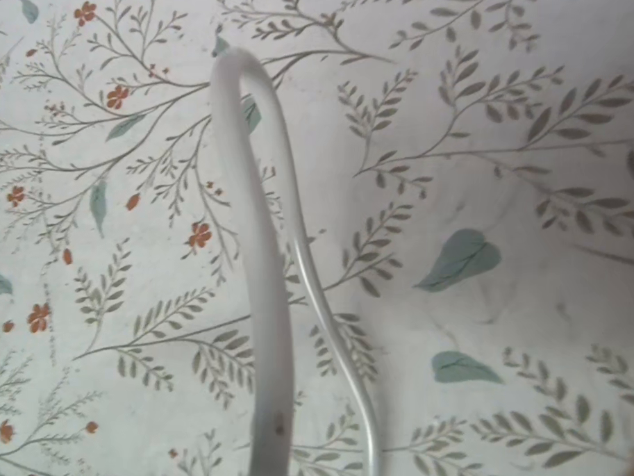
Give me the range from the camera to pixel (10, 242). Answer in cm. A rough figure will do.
Depth: 26 cm.
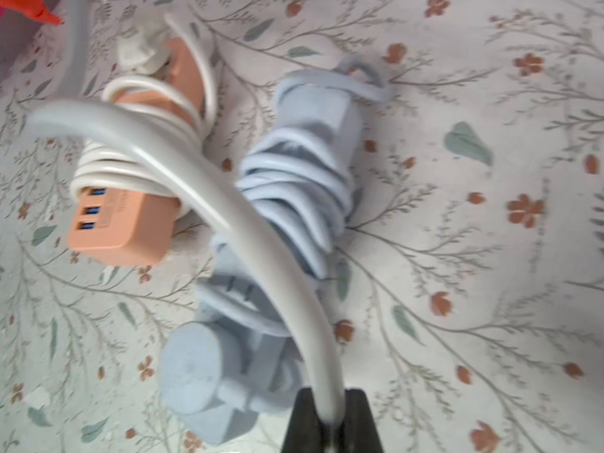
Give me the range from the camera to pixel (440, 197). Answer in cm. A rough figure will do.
Depth: 19 cm.
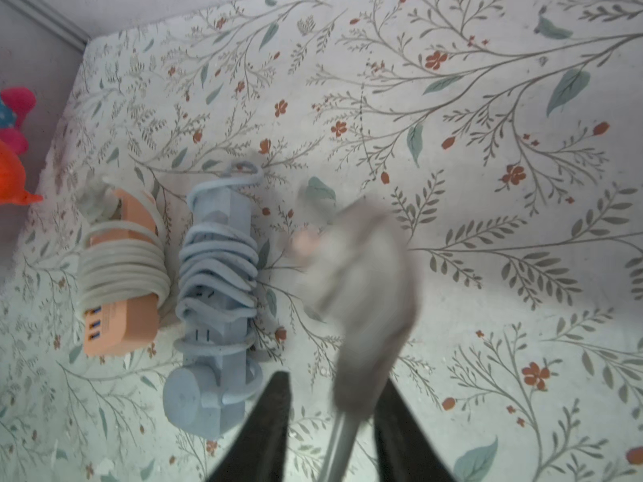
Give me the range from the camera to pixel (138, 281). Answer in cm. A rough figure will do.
Depth: 25 cm.
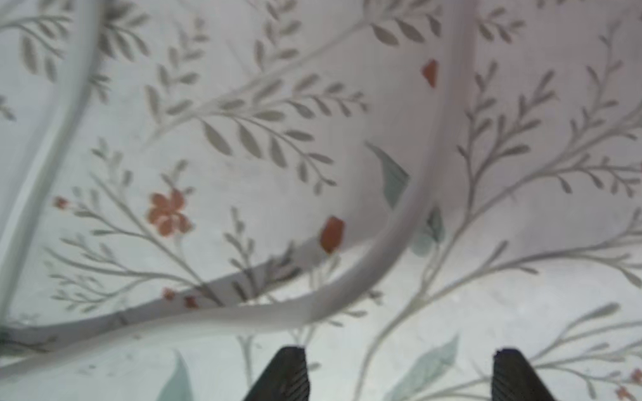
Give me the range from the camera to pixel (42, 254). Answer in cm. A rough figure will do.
Depth: 15 cm.
